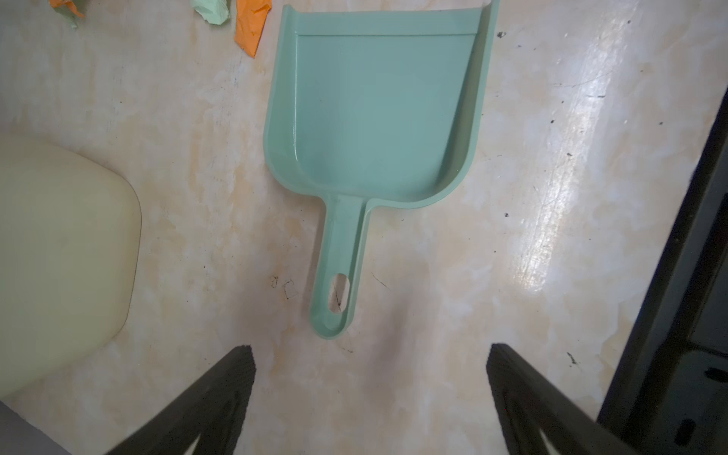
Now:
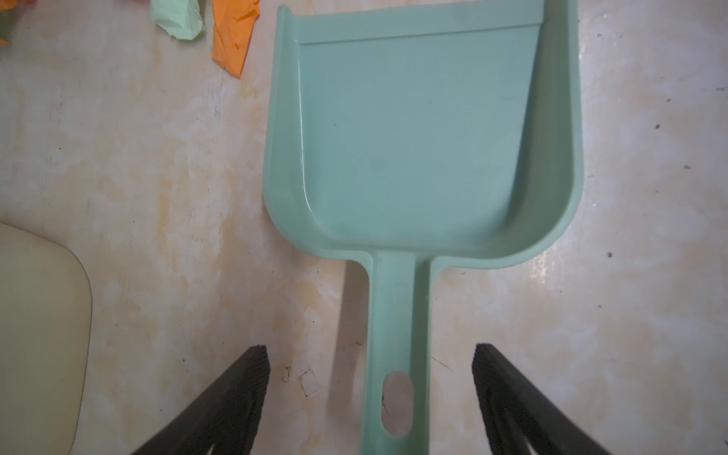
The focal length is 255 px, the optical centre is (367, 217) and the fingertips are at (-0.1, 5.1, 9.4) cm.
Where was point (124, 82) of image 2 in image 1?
[169, 53]
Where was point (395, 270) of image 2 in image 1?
[348, 207]
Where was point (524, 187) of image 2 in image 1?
[450, 156]
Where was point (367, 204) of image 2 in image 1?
[339, 162]
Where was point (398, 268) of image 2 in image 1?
[350, 206]
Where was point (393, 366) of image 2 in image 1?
[338, 270]
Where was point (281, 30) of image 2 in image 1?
[284, 23]
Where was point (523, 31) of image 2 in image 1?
[462, 39]
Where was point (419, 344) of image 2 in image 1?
[355, 256]
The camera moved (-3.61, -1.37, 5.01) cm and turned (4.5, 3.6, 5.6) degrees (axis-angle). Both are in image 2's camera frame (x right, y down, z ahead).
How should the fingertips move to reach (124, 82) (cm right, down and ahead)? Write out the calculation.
Same point in image 1: (169, 53)
Lens distortion: small
With the camera's turn undone = (169, 53) rotated by (-4.5, -3.6, -5.6) degrees = (137, 93)
Shift in x = 137 - 124 = 13 px
Pixels from centre = 137 - 367 = -230 px
Depth = (focal length × move right - pixels from centre × move ahead) / shift = (255 × (-3.61) - (-230) × 5.01) / 13 = (-920.55 - (-1152.3)) / 13 = 231.75 / 13 = 17.8 cm
Right of the camera ≈ -17.0 cm
Down from the camera ≈ -8.8 cm
Offset = (right, down, depth) - fingertips = (-17.0, -8.8, 17.8) - (-0.1, 5.1, 9.4) = (-16.9, -13.9, 8.4) cm
Between the fingers? no
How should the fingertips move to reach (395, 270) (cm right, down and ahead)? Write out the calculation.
Same point in image 1: (348, 207)
Lens distortion: small
With the camera's turn undone = (348, 207) rotated by (-4.5, -3.6, -5.6) degrees = (332, 230)
Shift in x = 332 - 395 = -63 px
Pixels from centre = 332 - 367 = -35 px
Depth = (focal length × move right - pixels from centre × move ahead) / shift = (255 × (-3.61) - (-35) × 5.01) / (-63) = (-920.55 - (-175.35)) / (-63) = -745.2 / (-63) = 11.8 cm
Right of the camera ≈ 1.3 cm
Down from the camera ≈ 2.3 cm
Offset = (right, down, depth) - fingertips = (1.3, 2.3, 11.8) - (-0.1, 5.1, 9.4) = (1.4, -2.8, 2.4) cm
Between the fingers? no
